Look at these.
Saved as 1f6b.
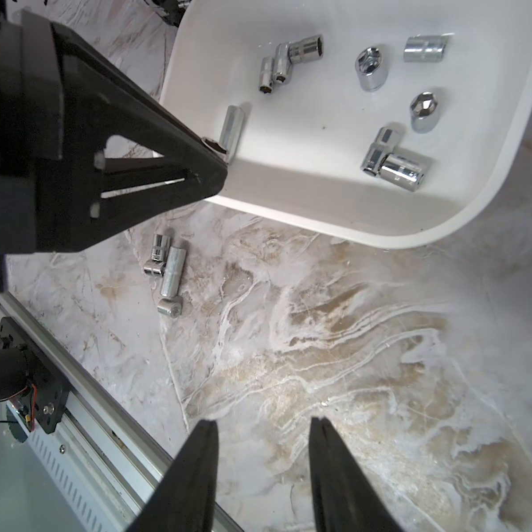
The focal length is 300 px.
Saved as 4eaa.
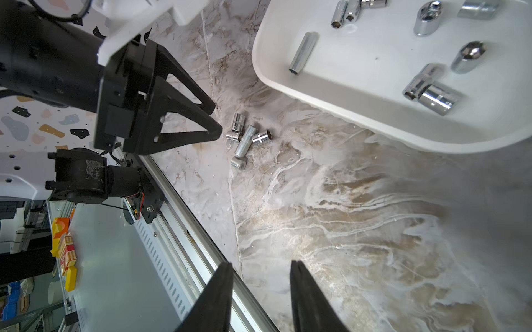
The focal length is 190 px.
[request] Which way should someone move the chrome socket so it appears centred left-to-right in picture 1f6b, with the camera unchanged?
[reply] left
